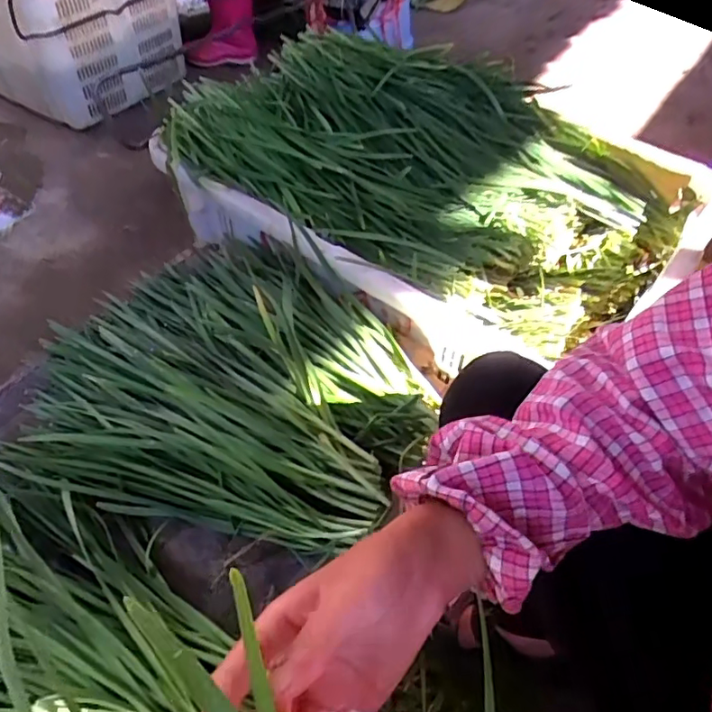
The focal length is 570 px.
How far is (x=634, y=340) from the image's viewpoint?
0.327 metres

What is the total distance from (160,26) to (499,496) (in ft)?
4.806

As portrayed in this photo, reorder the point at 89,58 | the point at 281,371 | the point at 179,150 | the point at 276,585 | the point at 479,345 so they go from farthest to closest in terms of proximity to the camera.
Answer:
the point at 89,58, the point at 179,150, the point at 479,345, the point at 281,371, the point at 276,585

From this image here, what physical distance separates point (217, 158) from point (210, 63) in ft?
3.317

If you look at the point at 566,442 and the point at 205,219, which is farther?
the point at 205,219

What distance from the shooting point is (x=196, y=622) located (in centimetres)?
43.9

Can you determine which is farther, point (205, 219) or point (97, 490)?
point (205, 219)

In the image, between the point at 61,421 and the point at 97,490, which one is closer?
the point at 97,490

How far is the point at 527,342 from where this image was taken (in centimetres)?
62.4

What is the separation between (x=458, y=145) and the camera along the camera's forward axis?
0.810 metres

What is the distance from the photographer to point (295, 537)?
474 millimetres

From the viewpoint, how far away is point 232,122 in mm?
707

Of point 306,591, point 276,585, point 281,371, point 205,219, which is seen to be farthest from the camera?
point 205,219

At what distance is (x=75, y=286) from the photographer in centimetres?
109.0

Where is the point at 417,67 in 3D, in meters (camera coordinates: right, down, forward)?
(0.094, -0.442, 0.875)

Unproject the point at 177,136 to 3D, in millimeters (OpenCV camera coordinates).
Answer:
(-226, -277, 724)

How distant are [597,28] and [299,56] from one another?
1.695 meters

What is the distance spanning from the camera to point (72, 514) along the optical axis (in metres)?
0.509

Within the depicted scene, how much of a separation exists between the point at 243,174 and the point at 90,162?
752 millimetres

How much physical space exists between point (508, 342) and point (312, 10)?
1.030 meters

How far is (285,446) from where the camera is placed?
516 mm

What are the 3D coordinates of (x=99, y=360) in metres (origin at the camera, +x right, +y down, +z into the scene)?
(-0.272, 0.005, 0.607)

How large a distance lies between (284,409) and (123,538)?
7.02 inches
